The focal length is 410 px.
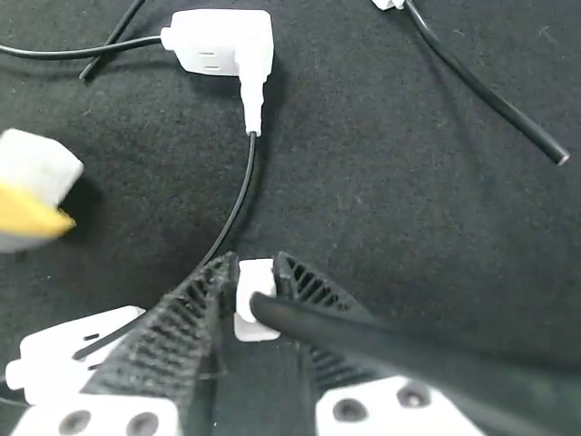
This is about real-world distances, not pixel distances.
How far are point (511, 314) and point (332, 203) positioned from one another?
96 millimetres

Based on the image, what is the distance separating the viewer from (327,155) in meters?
0.210

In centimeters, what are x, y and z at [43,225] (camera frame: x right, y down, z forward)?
(-9.7, 0.6, 16.7)

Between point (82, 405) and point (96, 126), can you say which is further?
point (96, 126)

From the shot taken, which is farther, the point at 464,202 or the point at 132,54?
the point at 132,54

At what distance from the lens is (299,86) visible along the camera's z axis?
0.725 feet

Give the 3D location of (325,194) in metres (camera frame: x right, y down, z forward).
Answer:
(0.020, -0.008, 0.204)

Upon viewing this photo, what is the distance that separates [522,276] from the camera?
0.194 m

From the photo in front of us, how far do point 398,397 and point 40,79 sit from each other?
0.767 feet

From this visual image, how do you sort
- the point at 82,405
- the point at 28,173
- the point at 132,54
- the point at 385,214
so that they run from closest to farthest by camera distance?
the point at 82,405
the point at 28,173
the point at 385,214
the point at 132,54

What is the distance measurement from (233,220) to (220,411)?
8.5 cm

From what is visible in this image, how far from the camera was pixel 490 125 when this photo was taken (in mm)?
215

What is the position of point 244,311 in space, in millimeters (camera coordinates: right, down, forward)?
(-12, 29, 122)

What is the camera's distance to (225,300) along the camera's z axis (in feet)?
0.383

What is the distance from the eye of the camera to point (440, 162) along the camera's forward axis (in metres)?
0.209

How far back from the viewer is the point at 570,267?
0.195 m

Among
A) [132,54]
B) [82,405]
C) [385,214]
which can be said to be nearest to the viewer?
[82,405]

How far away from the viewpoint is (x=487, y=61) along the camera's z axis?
0.226m

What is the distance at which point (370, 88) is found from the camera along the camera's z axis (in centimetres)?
22.1

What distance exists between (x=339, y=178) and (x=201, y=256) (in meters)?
0.078

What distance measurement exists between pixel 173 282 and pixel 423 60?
0.175 metres

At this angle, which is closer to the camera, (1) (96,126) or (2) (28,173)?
(2) (28,173)

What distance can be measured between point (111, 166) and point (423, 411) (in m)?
0.184
